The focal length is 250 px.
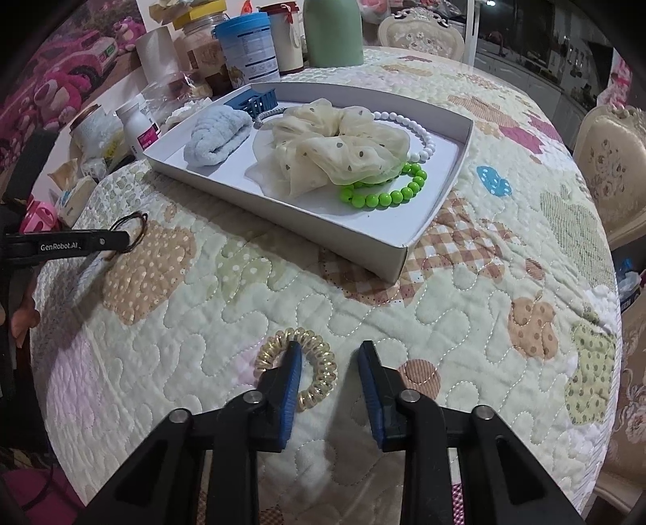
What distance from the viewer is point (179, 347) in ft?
0.452

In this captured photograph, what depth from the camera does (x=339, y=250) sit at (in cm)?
14.7

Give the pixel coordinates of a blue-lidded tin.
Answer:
[248,46]

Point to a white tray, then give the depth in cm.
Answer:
(403, 246), 11.2 cm

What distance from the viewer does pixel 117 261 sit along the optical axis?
18.4 centimetres

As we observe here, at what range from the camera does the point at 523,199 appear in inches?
6.68

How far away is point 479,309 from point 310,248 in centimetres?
11.4

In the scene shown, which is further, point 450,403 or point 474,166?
point 474,166

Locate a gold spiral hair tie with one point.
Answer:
(326, 369)

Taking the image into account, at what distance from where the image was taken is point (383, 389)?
0.271ft

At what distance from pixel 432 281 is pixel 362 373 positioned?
0.073 metres

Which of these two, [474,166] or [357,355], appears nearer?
[357,355]

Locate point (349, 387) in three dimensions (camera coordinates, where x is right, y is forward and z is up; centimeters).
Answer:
(1.2, 11.9, -5.2)

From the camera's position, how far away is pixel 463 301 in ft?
0.438

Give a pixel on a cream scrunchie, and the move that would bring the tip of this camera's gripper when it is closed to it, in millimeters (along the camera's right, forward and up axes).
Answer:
(323, 145), offset (-2, 17, 129)

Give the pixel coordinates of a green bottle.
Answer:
(332, 32)

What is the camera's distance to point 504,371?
11.0 centimetres

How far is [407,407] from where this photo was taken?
7.0 centimetres

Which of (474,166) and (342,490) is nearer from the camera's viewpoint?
(342,490)

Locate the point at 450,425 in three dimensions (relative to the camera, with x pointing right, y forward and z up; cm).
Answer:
(4.1, 6.5, -4.6)

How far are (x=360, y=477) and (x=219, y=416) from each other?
0.081 m

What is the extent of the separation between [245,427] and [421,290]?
0.118 m
